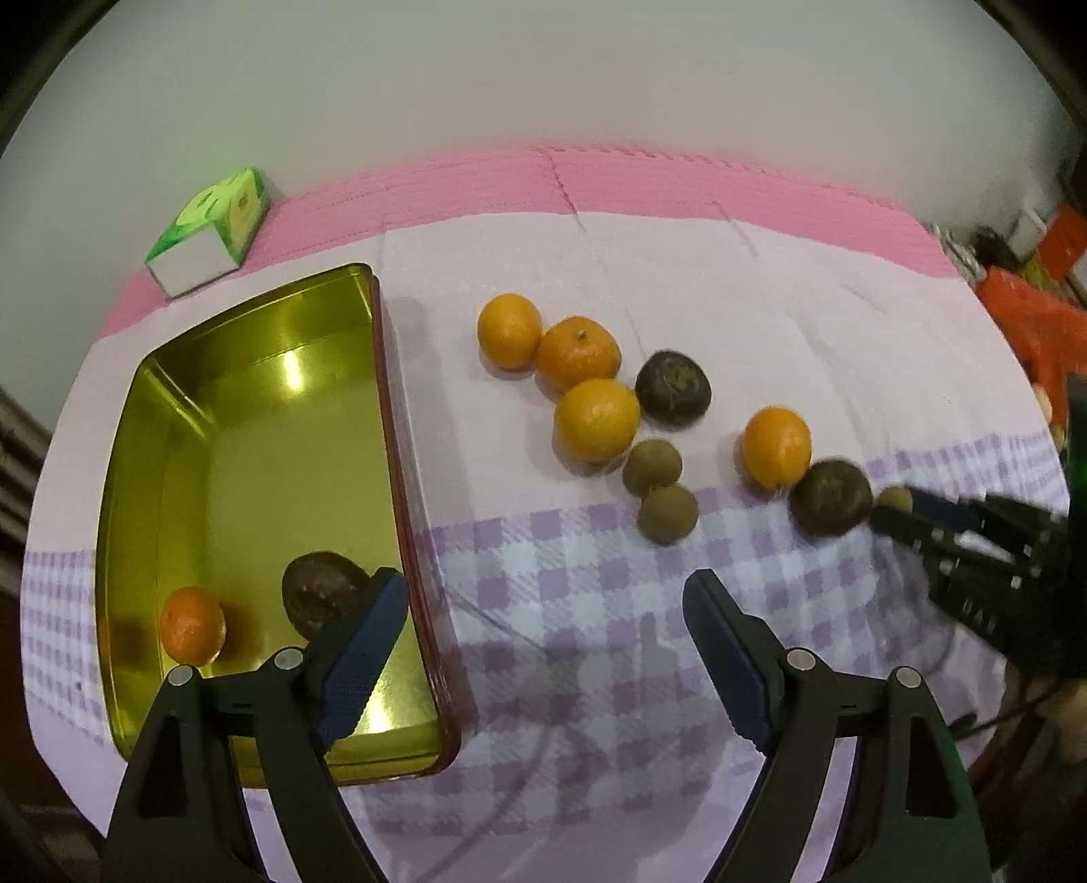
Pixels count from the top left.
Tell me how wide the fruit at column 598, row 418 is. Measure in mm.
36 mm
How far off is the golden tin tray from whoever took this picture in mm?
185 mm
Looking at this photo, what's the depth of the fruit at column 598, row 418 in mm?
165 mm
